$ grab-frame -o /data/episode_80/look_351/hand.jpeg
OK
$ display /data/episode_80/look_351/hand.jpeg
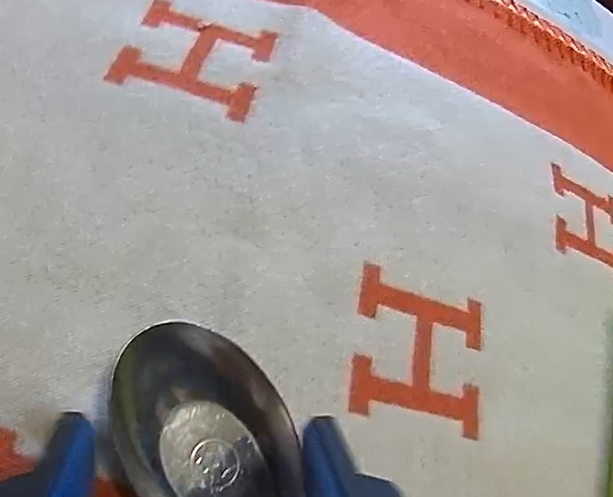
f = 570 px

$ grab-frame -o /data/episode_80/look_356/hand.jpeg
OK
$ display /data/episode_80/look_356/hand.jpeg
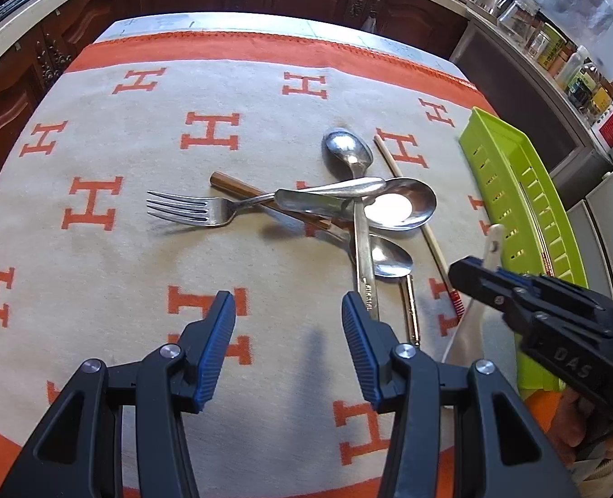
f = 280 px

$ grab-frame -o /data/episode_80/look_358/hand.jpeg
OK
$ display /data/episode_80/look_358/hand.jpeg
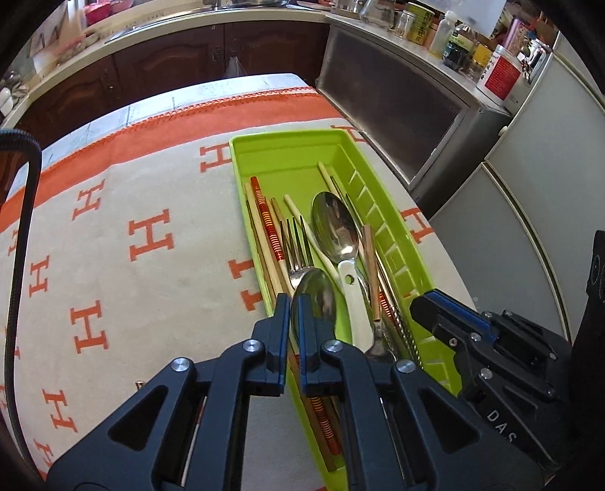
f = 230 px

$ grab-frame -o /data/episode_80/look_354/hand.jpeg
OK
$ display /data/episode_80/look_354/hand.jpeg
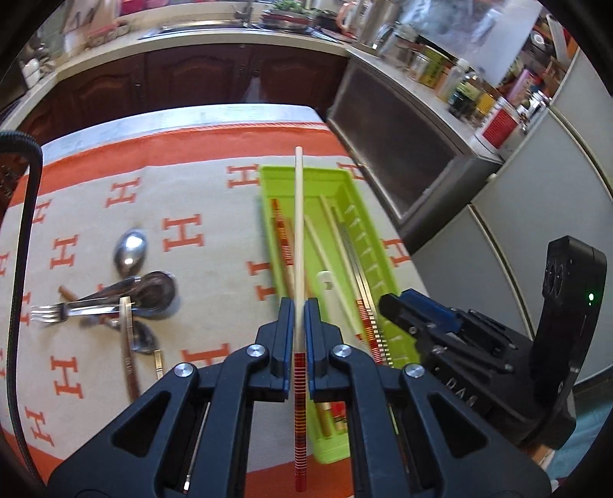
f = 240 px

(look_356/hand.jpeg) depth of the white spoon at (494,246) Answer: I'd estimate 14.1 cm.
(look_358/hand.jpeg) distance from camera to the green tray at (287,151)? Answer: Estimated at 22.3 cm.
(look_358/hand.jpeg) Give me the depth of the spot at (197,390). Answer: About 6.3 cm from the camera.
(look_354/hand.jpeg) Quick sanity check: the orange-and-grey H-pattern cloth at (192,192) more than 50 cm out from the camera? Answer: No.
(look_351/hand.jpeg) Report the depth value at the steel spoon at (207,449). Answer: It's roughly 11.6 cm from the lens.
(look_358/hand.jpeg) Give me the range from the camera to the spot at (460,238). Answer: I'd estimate 48.6 cm.
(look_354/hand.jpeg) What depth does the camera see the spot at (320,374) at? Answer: Estimated at 7.1 cm.
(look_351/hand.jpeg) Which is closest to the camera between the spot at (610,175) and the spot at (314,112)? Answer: The spot at (314,112) sits closer.
